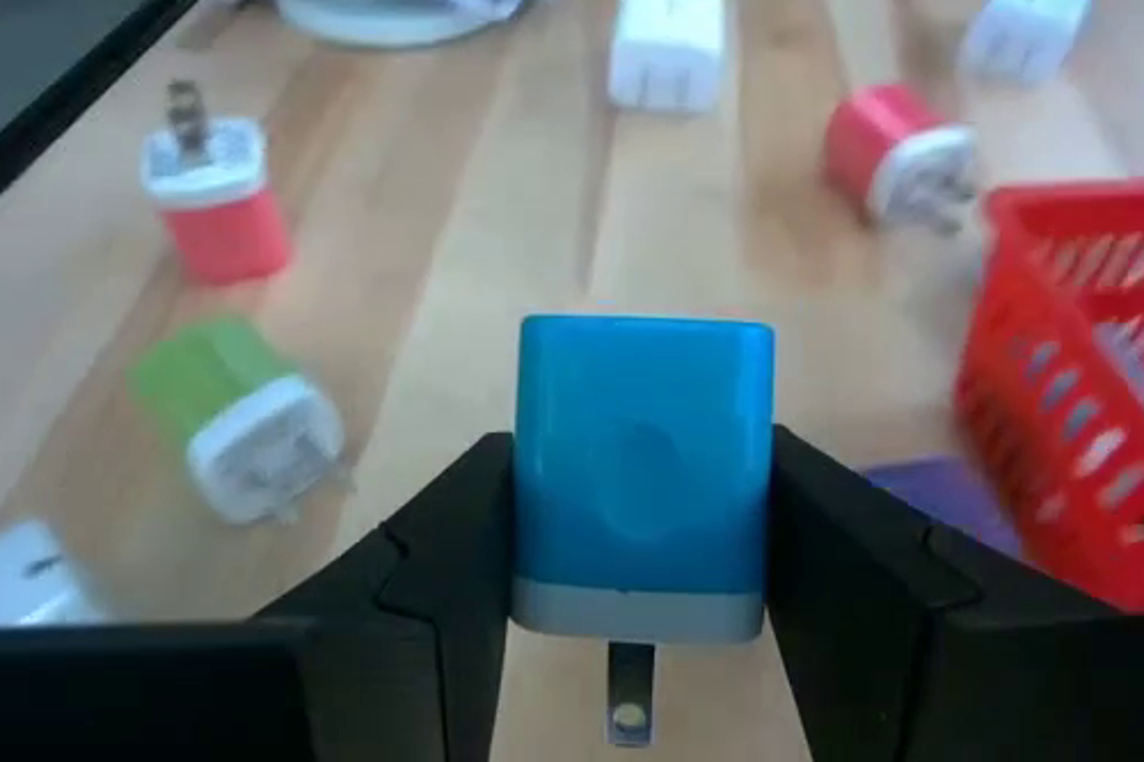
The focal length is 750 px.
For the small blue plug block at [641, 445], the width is 3cm.
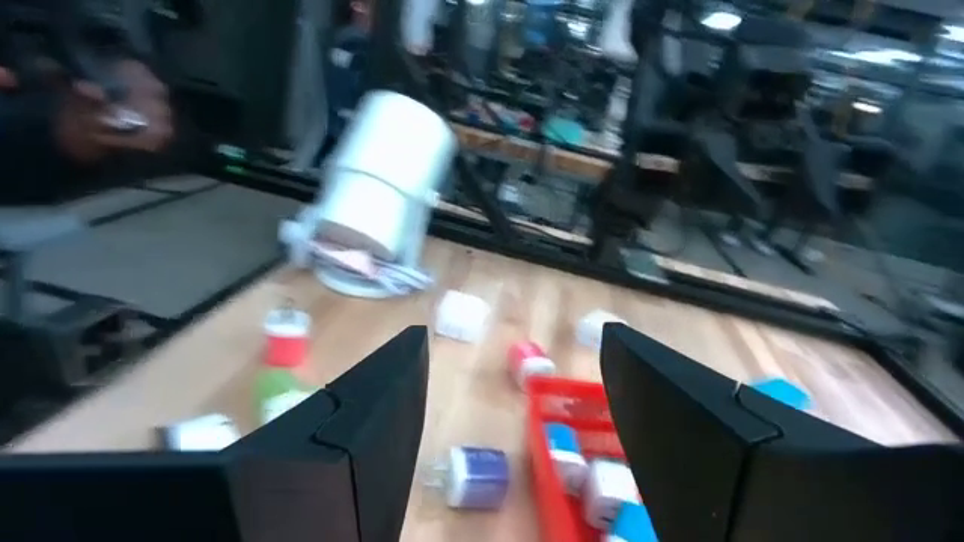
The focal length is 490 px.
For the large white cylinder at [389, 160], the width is 11cm.
